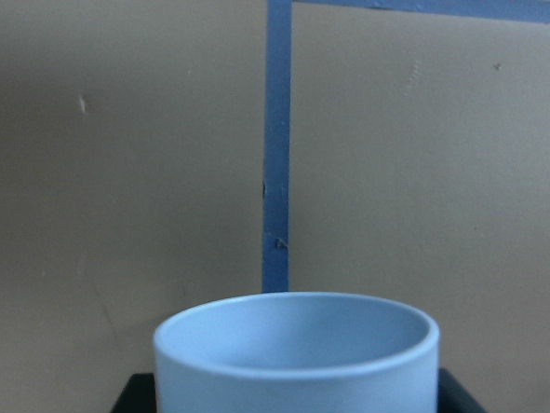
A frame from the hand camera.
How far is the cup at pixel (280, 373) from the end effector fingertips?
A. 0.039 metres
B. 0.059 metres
B
